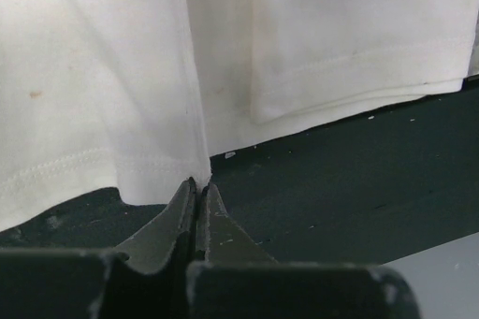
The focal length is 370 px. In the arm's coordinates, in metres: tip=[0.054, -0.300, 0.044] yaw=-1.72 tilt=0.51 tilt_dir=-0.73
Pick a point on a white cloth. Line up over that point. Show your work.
White cloth: at (63, 88)
Spot straight below the gripper: (194, 174)
Offset right in the image ≈ -0.049 m
Offset up in the image ≈ 0.038 m
Image right, in the arm's axes = (cos(yaw), sin(yaw)) = (cos(-1.72), sin(-1.72)) = (-0.149, -0.989)
Image up, in the arm's axes = (-sin(yaw), cos(yaw)) = (0.989, -0.149)
Move = offset right × image right + offset up × image up = -0.049 × (-0.149, -0.989) + 0.038 × (0.989, -0.149) = (0.045, 0.043) m
Target = tip + move = (0.054, -0.300) + (0.045, 0.043) = (0.099, -0.257) m
Distance to move = √(0.045² + 0.043²) = 0.062 m
Lined up before the move (within 0.02 m)? 0.062 ≥ 0.02, so no
